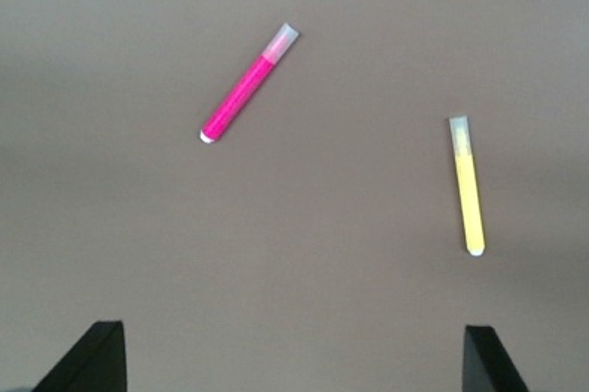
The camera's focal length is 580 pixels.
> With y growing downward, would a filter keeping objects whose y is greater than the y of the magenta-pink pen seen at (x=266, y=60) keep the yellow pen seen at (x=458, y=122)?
yes
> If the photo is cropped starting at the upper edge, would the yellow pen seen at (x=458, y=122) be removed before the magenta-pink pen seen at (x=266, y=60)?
no
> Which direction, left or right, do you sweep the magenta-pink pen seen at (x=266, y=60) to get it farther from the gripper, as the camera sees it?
left
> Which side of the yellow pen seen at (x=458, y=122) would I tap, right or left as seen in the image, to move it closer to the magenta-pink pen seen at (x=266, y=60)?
right
